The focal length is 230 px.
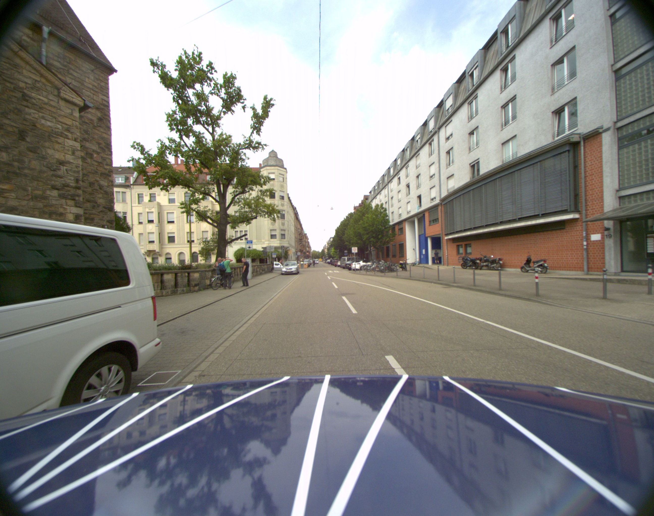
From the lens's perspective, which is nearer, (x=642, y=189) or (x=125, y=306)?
(x=125, y=306)

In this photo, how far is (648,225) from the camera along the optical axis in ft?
36.3

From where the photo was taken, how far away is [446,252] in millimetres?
24773

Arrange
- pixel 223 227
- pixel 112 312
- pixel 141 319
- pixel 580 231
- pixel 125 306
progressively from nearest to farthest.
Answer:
pixel 112 312 → pixel 125 306 → pixel 141 319 → pixel 580 231 → pixel 223 227

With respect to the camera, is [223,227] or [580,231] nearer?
[580,231]

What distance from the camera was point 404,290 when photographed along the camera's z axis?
427 inches

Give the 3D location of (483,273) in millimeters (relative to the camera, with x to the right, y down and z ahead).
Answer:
(10450, 893, 15495)

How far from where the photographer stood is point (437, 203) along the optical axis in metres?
26.3

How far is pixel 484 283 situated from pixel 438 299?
4.96 metres

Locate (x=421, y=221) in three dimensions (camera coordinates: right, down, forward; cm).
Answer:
(1354, -559, 3324)

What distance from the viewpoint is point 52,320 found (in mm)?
1853

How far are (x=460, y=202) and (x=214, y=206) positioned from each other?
38.9 meters

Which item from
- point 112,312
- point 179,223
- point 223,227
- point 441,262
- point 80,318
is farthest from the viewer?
point 179,223

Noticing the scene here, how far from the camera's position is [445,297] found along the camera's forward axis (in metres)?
9.09

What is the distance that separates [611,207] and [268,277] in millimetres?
21828

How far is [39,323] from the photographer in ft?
5.77

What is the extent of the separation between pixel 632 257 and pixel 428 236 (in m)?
19.7

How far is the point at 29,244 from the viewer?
1819mm

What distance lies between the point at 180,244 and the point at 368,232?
110ft

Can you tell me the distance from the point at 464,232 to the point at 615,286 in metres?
12.2

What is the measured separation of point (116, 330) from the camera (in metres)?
2.39

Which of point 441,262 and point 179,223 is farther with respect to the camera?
point 179,223

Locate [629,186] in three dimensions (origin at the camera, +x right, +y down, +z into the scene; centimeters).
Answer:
(1373, -335, 1045)
